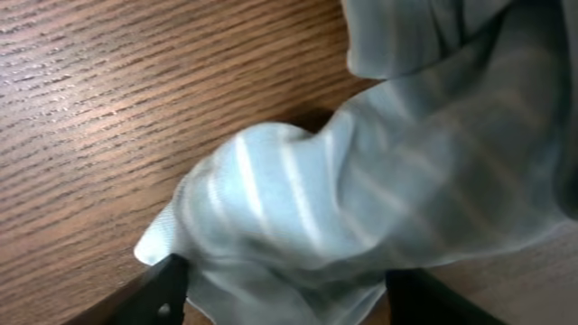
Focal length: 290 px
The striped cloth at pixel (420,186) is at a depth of 8 cm.
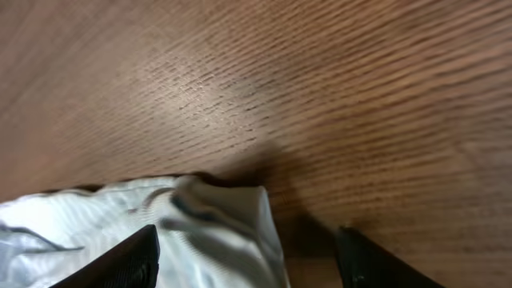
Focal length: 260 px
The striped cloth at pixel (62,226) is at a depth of 18 cm.
